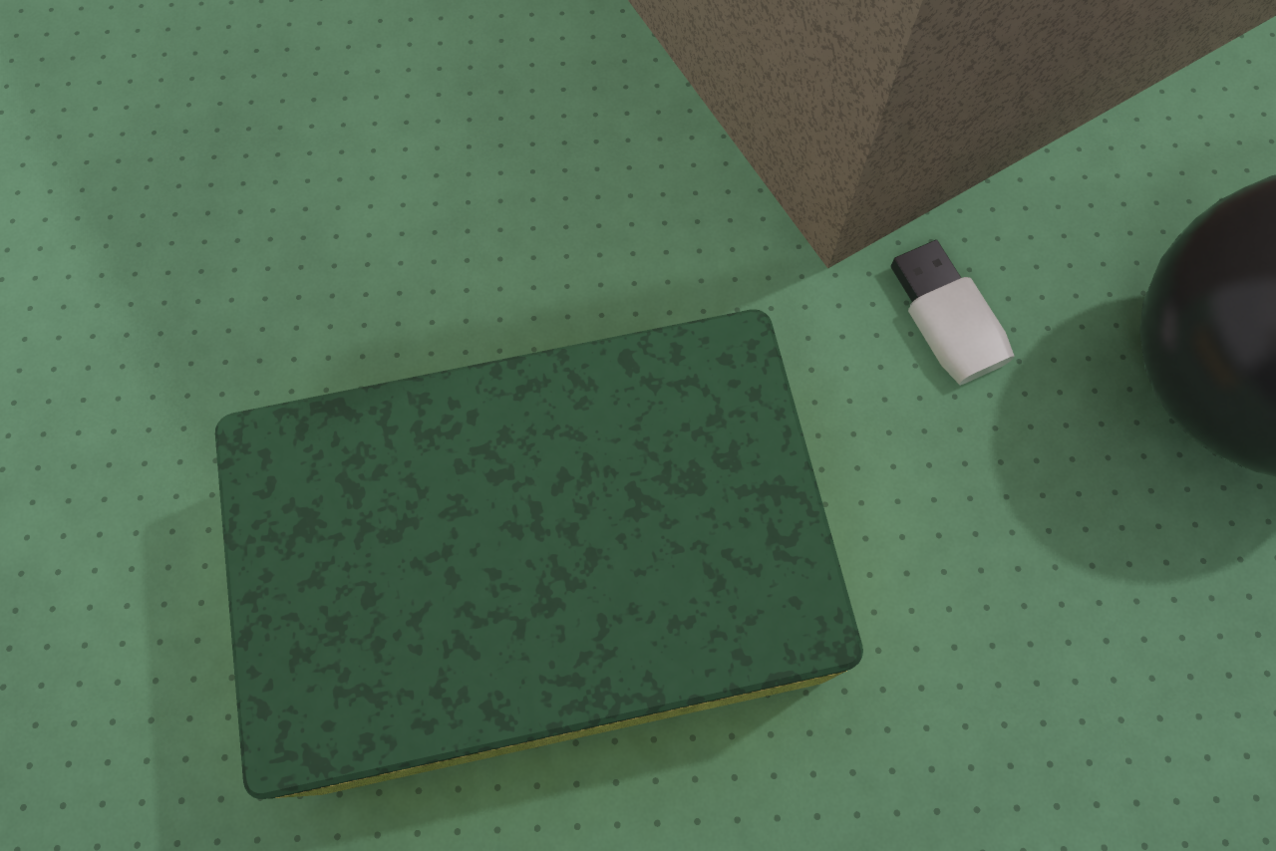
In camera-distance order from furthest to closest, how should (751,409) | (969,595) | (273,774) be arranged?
(969,595) > (751,409) > (273,774)

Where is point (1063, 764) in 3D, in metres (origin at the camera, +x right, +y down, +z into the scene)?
(0.089, 0.071, 0.211)

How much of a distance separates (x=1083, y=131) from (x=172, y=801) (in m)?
0.27

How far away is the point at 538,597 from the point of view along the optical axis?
0.617 ft

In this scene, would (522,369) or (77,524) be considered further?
(77,524)

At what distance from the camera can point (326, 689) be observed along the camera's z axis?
18.3cm

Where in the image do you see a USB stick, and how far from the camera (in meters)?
(951, 314), 0.237 meters

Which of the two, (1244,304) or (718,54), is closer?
(1244,304)

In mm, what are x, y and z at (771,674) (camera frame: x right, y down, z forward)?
(24, 45, 183)

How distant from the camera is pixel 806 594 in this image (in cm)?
18.8

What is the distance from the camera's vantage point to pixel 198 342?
0.24 m

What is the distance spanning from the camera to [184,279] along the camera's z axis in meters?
0.25

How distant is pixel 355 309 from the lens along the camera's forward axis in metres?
0.25

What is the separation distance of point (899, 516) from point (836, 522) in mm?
14

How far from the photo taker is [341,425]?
200 millimetres

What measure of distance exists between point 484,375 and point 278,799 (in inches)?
3.88

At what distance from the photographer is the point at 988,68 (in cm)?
19.9
